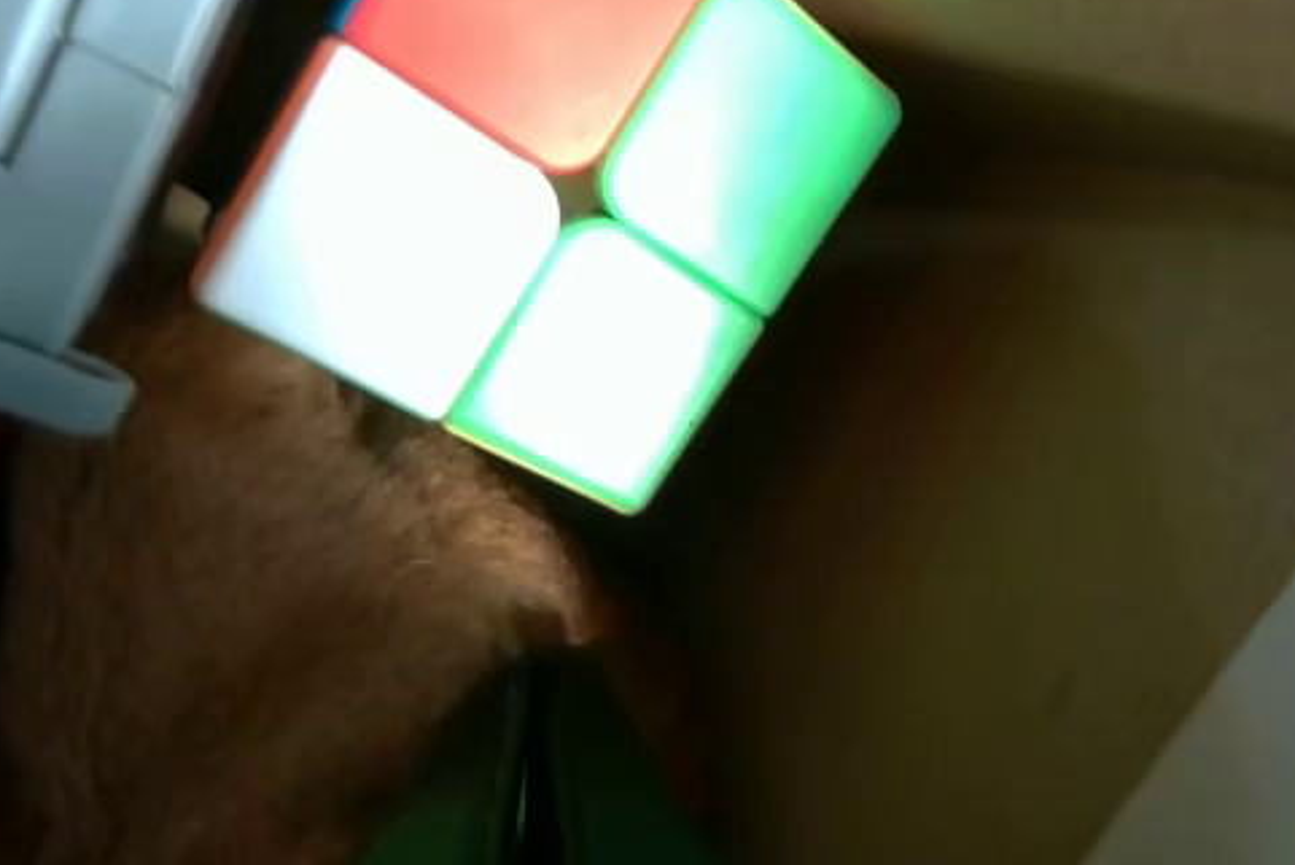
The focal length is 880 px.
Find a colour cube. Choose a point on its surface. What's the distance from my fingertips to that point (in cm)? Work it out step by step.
Where the fingertips would meet: at (513, 691), depth ≈ 9.5 cm
Colour cube: at (561, 44), depth ≈ 7.5 cm
Forward = object depth - fingertip depth = 7.5 - 9.5 = -2.0 cm
Right of the fingertips ≈ 0.4 cm
Down from the fingertips ≈ -6.3 cm
Total distance = sqrt(forward^2 + right^2 + down^2) = sqrt((-2.0)^2 + 0.4^2 + (-6.3)^2) = 6.6 cm
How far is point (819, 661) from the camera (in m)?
0.095
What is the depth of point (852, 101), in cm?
8.3
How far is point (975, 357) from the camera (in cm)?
9.0
